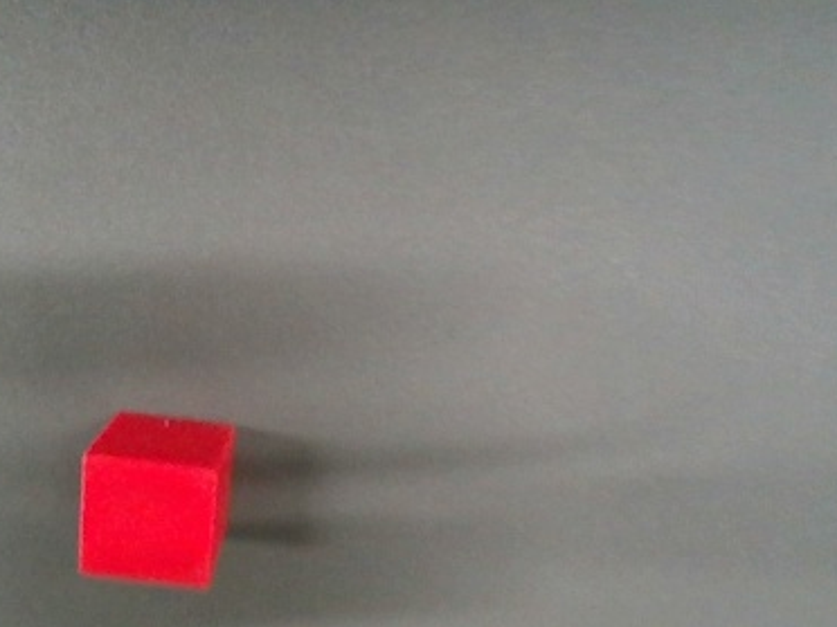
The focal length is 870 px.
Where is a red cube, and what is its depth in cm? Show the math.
Position in the image: (154, 473)
Edges: (145, 580), (163, 417)
Span in the image = √((163 - 145)² + (580 - 417)²) = 164 px
True span ≈ 4.5 cm
Distance = focal length · true span / span in the image = 870 · 4.5 / 164 = 23.9 cm
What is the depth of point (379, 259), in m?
0.240
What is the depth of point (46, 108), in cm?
23.0
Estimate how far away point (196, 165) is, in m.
0.233
